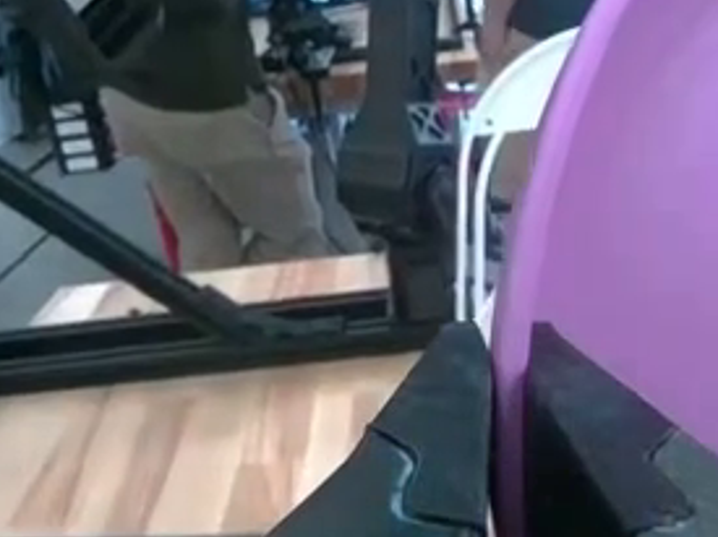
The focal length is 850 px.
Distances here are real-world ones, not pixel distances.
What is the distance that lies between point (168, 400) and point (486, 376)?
57.5 cm

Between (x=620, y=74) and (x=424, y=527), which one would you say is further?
(x=620, y=74)

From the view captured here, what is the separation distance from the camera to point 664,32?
0.108 metres

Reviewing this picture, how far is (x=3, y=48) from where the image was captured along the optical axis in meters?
1.849

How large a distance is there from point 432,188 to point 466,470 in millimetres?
520

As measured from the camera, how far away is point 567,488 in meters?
0.073

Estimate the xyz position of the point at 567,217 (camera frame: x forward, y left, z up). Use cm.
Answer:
(10.6, -2.7, 0.7)

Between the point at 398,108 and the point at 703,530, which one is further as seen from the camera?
the point at 398,108

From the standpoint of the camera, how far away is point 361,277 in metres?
0.756

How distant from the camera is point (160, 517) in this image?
521 millimetres

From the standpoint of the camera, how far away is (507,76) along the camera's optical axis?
1.652ft

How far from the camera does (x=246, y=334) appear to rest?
0.650 m

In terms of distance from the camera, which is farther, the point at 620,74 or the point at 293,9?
the point at 293,9

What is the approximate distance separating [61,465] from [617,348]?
536 millimetres

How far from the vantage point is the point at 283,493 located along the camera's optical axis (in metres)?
0.520

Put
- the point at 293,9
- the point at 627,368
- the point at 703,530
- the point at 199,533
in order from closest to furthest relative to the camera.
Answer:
the point at 703,530
the point at 627,368
the point at 199,533
the point at 293,9

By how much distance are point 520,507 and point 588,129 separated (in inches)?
1.85

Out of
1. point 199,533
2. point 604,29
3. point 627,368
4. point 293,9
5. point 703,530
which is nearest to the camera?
point 703,530

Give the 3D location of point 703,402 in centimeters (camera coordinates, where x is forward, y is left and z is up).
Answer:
(12.0, -5.1, -2.0)

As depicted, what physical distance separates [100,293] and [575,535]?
78.9cm

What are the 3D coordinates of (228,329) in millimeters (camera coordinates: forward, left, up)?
(646, 95, -44)

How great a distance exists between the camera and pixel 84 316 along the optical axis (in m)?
0.770

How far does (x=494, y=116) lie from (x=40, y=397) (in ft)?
1.331
